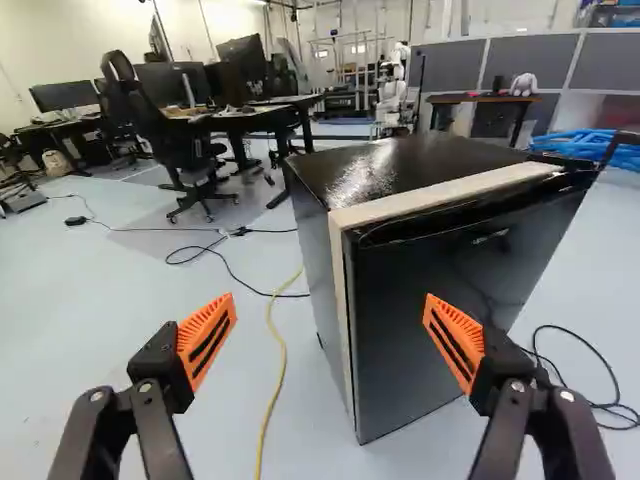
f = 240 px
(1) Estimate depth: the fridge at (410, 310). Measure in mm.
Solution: 417 mm
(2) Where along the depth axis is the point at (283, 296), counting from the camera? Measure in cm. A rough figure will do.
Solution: 128 cm
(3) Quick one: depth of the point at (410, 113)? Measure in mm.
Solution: 2929 mm
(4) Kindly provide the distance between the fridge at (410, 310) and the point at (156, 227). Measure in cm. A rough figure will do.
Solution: 236 cm
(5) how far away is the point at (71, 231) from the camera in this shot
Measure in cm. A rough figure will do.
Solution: 216 cm
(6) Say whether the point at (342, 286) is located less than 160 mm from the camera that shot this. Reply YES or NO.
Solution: NO
